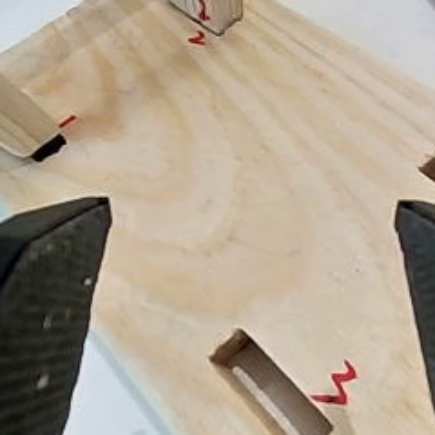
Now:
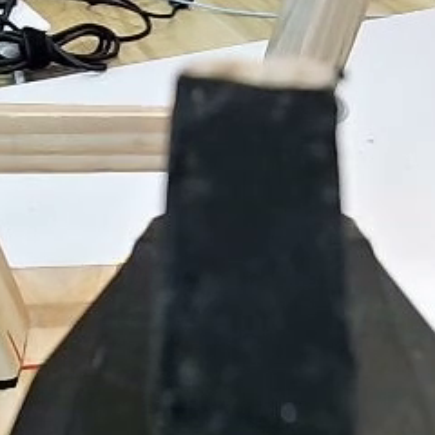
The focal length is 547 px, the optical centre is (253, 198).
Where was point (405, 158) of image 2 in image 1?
out of view
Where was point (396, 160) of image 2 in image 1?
out of view
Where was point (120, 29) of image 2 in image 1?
out of view
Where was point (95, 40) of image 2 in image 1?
out of view
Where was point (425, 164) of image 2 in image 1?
out of view
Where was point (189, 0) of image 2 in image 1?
out of view
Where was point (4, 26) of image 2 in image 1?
out of view
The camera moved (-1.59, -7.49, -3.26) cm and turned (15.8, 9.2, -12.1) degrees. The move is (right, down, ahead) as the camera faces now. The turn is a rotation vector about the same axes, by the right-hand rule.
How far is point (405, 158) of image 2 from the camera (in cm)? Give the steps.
Match in image 1: out of view, so can't triangulate
Depth by eye ≈ 44.8 cm
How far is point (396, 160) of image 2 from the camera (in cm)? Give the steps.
Match in image 1: out of view, so can't triangulate
Depth by eye ≈ 44.4 cm
